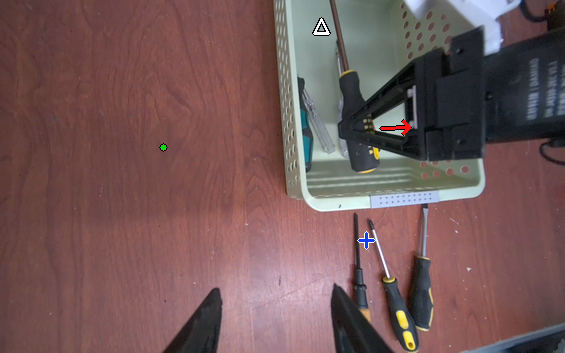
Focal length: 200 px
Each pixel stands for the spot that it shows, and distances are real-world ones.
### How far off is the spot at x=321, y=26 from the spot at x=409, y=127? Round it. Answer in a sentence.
The Euclidean distance from the spot at x=409, y=127 to the spot at x=321, y=26 measures 21 cm.

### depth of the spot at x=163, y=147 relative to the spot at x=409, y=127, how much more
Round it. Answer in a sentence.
From the camera, the spot at x=163, y=147 is more distant than the spot at x=409, y=127 by 7 cm.

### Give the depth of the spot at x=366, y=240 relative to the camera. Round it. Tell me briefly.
The spot at x=366, y=240 is at a depth of 26 cm.

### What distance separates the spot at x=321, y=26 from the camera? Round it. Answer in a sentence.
Along the camera's viewing axis, the spot at x=321, y=26 is 28 cm out.

